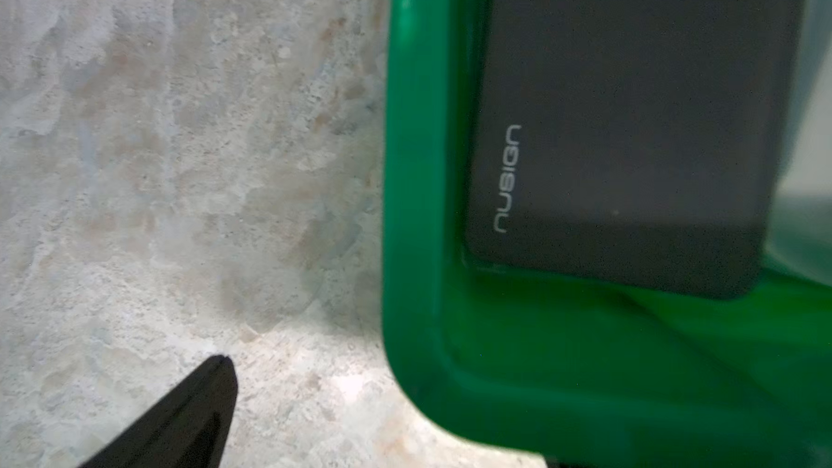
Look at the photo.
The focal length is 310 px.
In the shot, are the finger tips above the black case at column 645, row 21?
No.
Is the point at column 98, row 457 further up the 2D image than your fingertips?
No.
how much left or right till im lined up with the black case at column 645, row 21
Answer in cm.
6.5 centimetres to the right.
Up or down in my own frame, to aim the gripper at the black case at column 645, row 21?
Up.
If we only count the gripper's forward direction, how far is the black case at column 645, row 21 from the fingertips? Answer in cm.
Around 2.5 centimetres.
